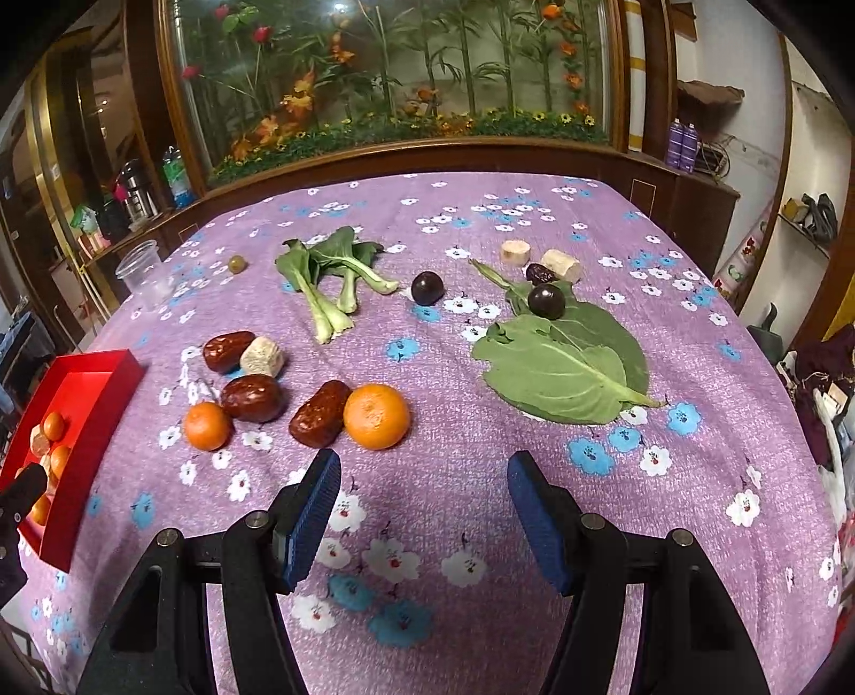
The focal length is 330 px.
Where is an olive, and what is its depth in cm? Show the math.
Location: (428, 288)
Opposite edges: (413, 299), (440, 277)
Span in pixels = √((440 − 413)² + (299 − 277)²) = 35 px
Actual span ≈ 2.8 cm
Distance = focal length × actual span / span in pixels = 330 × 2.8 / 35 = 26.4 cm
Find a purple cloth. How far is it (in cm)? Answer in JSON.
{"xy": [422, 594], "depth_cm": 12.3}
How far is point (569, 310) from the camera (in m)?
0.234
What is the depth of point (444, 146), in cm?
99.7
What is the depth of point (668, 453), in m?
0.148
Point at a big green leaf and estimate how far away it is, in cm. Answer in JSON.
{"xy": [548, 377], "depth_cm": 19.2}
